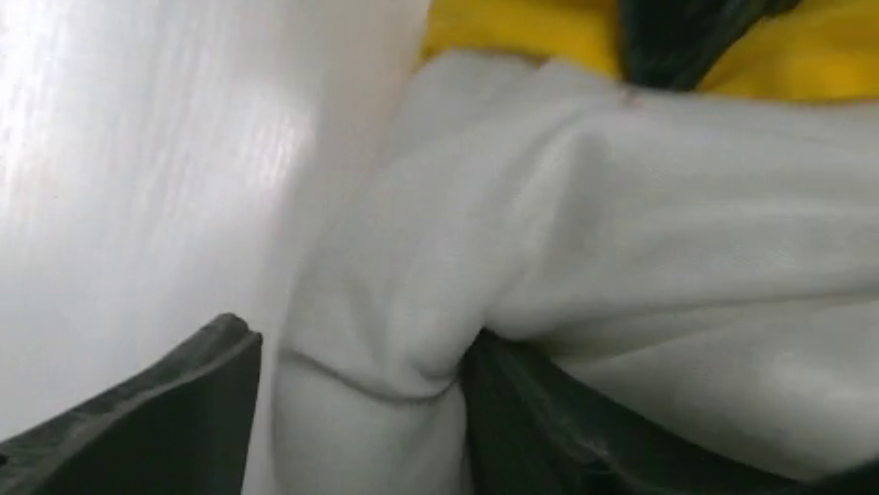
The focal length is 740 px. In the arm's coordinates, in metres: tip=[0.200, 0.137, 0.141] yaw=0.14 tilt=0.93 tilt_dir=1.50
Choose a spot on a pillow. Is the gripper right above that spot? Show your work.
Pillow: pixel (674, 230)
Spot straight below the gripper: (358, 334)
Offset right in the image ≈ 0.043 m
Offset up in the image ≈ 0.020 m
Image right, in the arm's axes = (cos(yaw), sin(yaw)) = (cos(0.14), sin(0.14)) = (0.990, 0.140)
Image up, in the arm's axes = (-sin(yaw), cos(yaw)) = (-0.140, 0.990)
Move = offset right · image right + offset up · image up = 0.043 · (0.990, 0.140) + 0.020 · (-0.140, 0.990) = (0.040, 0.026) m
New position = tip + move = (0.200, 0.137) + (0.040, 0.026) = (0.240, 0.163) m
Length of the move = √(0.040² + 0.026²) = 0.048 m
Lined up (within 0.02 m)? 0.048 ≥ 0.02, so no
